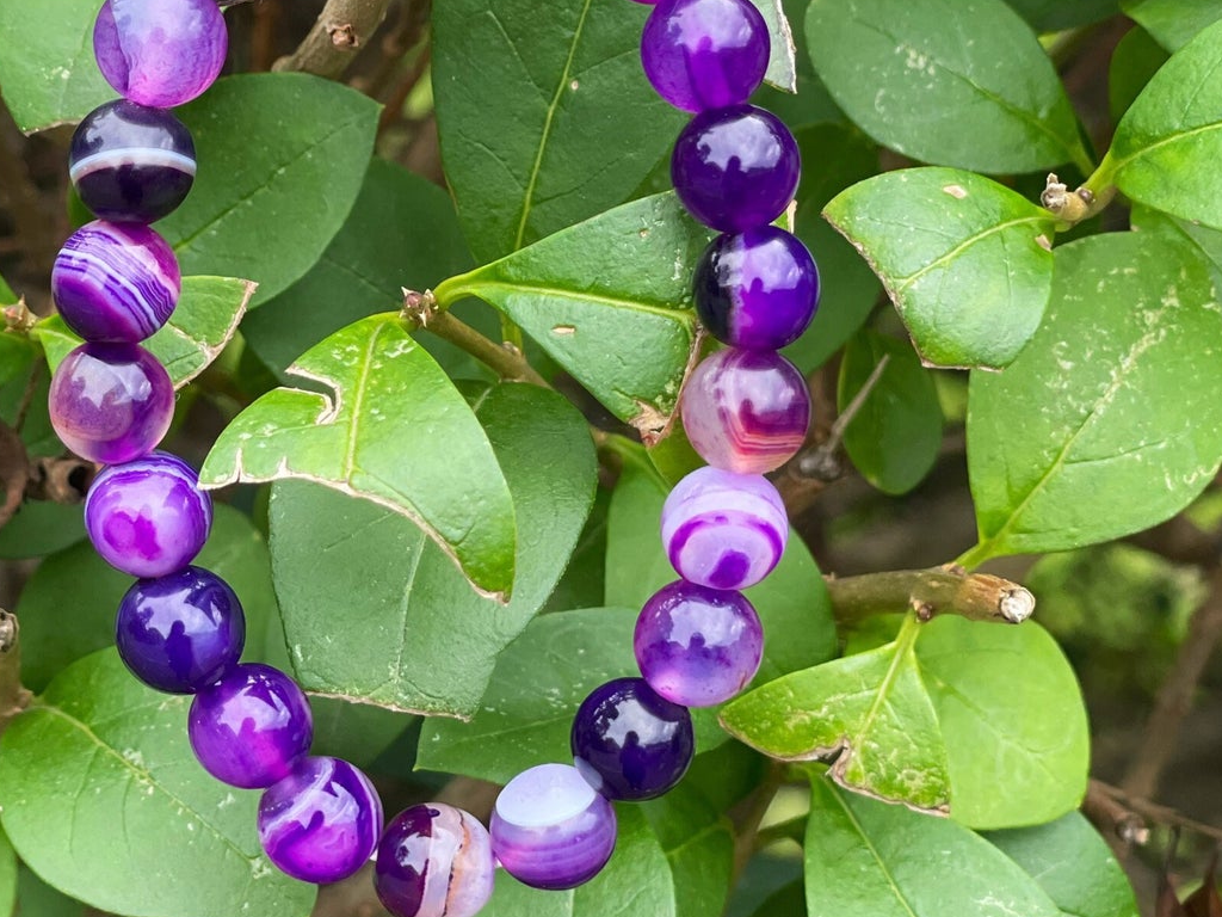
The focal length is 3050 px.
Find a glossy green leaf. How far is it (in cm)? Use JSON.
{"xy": [1104, 400], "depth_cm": 20.6}
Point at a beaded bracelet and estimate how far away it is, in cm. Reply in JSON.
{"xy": [143, 294], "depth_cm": 19.3}
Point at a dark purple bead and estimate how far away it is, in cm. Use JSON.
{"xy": [160, 38], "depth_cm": 19.4}
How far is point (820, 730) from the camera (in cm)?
19.8
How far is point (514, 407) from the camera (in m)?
0.20
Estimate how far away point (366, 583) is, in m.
0.19
